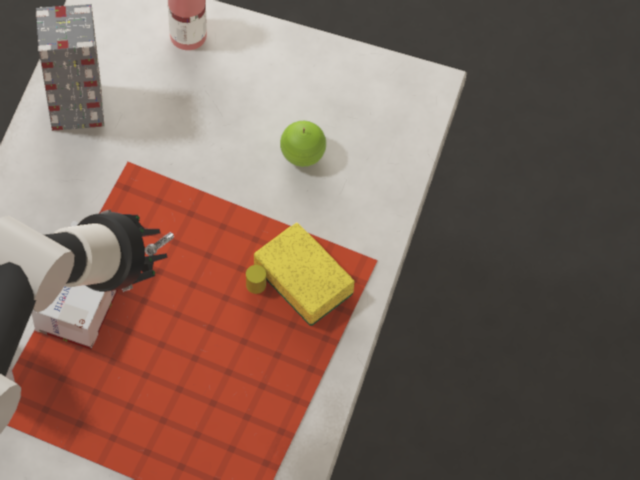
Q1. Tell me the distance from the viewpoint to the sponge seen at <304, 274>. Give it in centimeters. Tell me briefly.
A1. Approximately 261 centimetres.

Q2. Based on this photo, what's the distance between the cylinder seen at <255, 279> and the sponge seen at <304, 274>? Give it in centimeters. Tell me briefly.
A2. Close to 6 centimetres.

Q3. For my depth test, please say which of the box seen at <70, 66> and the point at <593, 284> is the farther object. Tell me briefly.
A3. It's the point at <593, 284>.

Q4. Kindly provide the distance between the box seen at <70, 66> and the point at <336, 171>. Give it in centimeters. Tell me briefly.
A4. I'd say 37 centimetres.

